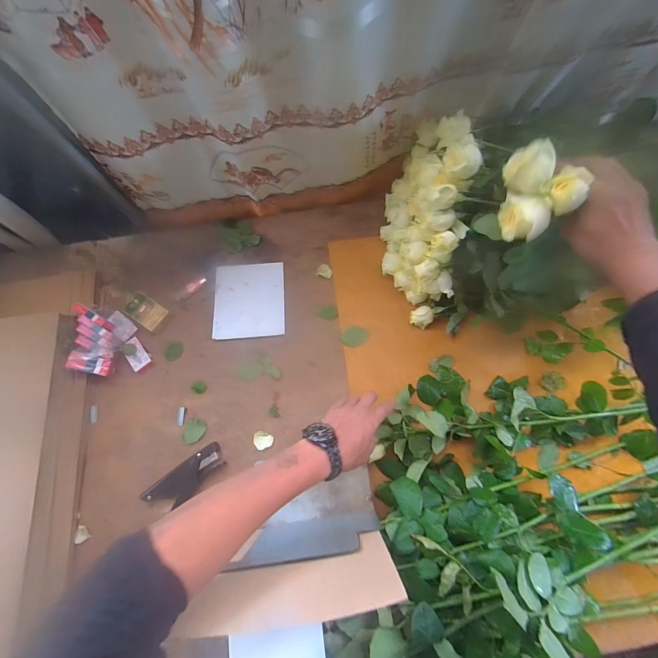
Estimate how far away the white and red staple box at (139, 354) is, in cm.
59.4
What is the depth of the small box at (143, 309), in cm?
62.4
